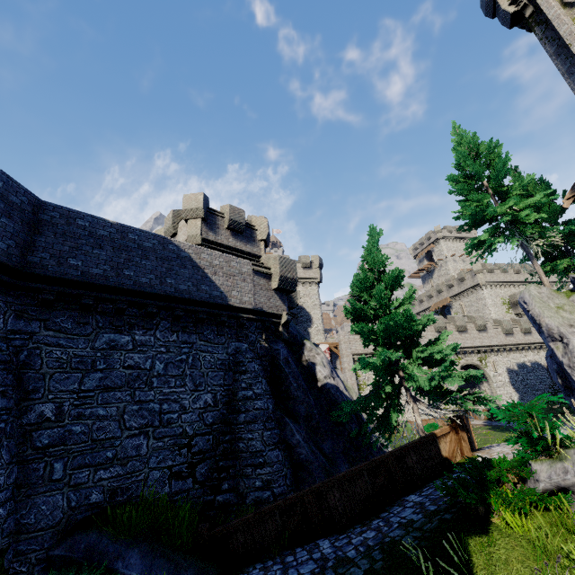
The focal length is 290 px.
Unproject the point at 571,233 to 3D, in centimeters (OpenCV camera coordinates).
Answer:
(1814, -347, 1834)

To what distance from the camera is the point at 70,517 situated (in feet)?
25.3

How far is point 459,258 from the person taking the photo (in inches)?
2586

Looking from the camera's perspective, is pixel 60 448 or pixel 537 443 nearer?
pixel 537 443

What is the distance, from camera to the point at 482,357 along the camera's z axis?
35688mm

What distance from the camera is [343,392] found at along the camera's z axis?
1465cm

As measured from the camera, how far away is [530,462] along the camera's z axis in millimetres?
5559

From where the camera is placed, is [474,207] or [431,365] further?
[474,207]

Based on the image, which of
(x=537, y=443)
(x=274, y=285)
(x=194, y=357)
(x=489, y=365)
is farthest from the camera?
(x=489, y=365)

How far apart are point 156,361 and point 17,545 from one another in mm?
5293

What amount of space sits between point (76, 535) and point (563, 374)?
18.4m

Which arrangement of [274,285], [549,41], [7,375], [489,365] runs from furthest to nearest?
1. [489,365]
2. [549,41]
3. [274,285]
4. [7,375]

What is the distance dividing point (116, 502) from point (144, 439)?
1679 millimetres

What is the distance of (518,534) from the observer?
4.95 meters

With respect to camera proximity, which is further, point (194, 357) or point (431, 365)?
point (431, 365)

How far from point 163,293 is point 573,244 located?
24.0 metres

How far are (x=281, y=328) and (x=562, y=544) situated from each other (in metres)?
11.4

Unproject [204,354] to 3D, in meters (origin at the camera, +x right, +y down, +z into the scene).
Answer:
(-3.40, 2.74, 11.77)

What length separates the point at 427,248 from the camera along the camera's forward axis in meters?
70.2

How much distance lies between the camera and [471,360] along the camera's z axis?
3516 centimetres

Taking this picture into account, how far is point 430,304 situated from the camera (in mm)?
61906

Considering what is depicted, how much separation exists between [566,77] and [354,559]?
76.5 ft

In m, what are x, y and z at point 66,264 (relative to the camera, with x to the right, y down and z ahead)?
(-7.03, -0.73, 9.12)
